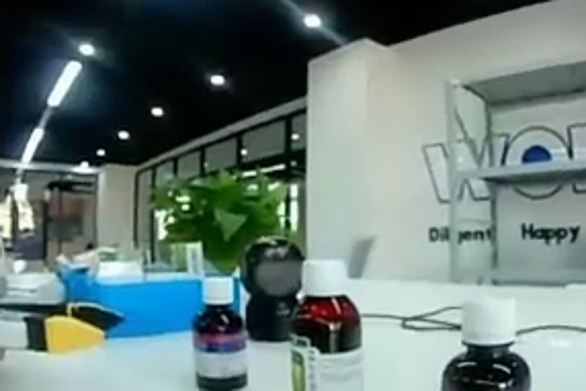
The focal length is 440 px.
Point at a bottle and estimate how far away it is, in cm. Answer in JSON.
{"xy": [326, 320], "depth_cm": 27.0}
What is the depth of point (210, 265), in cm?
89.2
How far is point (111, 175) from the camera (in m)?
6.010
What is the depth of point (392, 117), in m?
3.402
